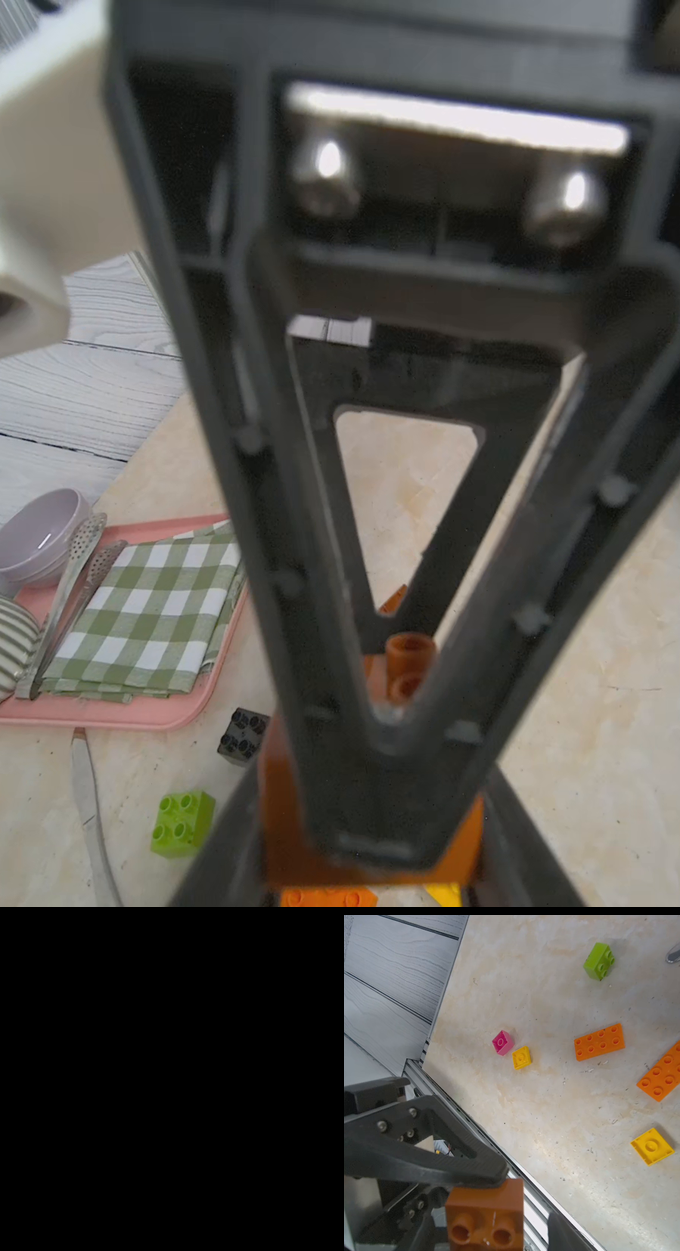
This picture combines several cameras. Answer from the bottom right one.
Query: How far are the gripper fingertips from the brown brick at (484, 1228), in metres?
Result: Around 0.013 metres to the brown brick at (484, 1228).
